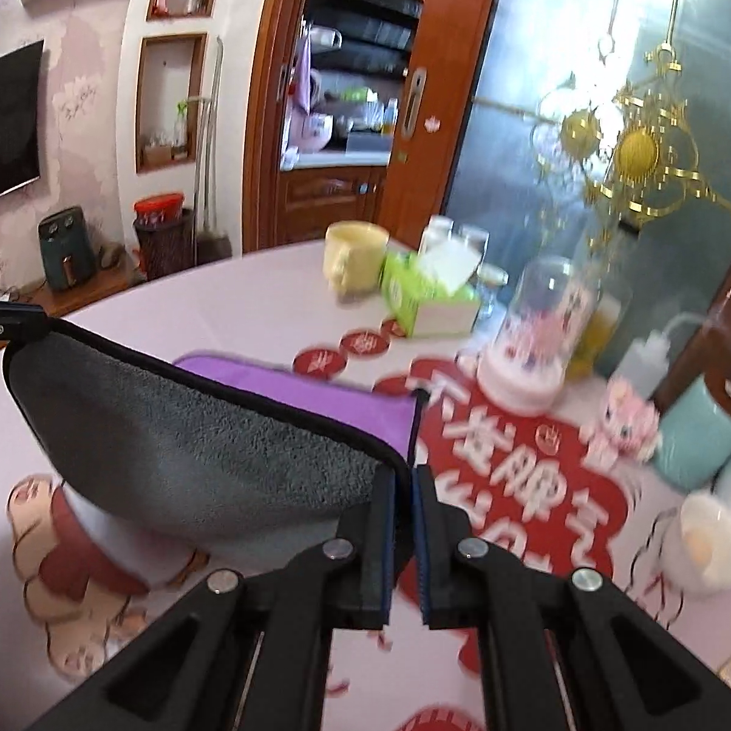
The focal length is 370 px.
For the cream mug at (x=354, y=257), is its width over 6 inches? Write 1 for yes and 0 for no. 0
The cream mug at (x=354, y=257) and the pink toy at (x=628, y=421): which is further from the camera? cream mug
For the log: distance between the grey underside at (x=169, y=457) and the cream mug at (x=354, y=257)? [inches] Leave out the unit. 16.4
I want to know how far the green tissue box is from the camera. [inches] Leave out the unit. 18.2
